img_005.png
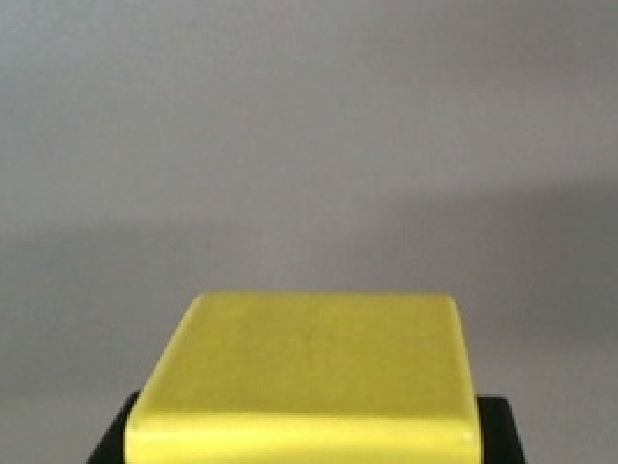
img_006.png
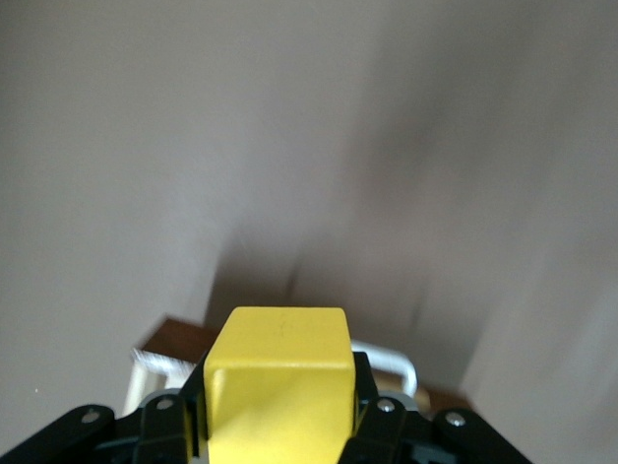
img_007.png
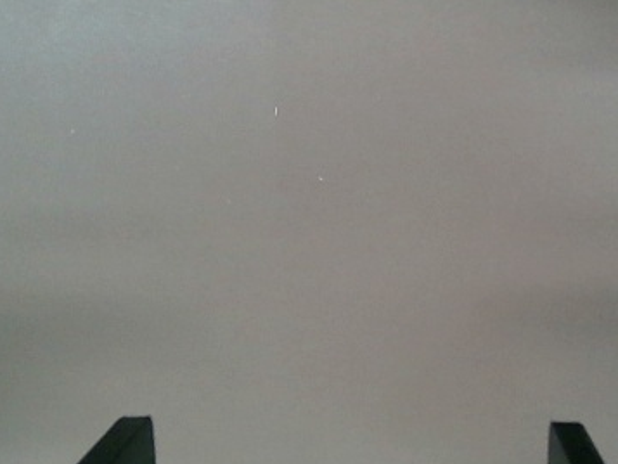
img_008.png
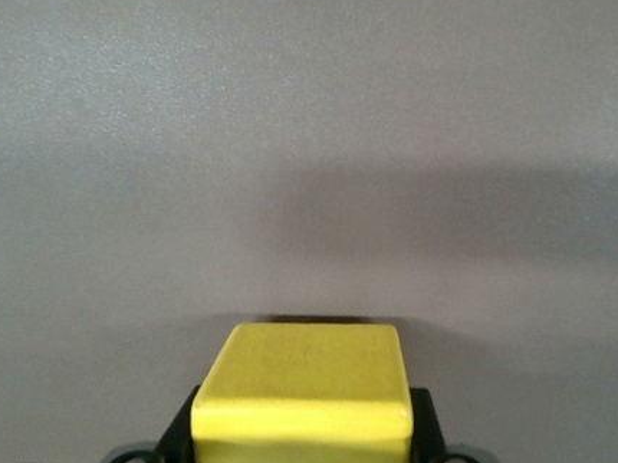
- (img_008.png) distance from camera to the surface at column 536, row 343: 17.6 centimeters
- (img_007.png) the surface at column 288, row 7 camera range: 54.1 centimeters
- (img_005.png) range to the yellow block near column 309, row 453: 13.5 centimeters
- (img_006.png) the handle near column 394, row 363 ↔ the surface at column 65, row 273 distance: 41.7 centimeters
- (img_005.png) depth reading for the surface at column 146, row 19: 28.6 centimeters
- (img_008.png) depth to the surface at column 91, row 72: 17.7 centimeters
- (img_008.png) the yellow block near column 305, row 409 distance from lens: 13.2 centimeters
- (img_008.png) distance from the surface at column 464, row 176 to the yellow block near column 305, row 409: 8.5 centimeters
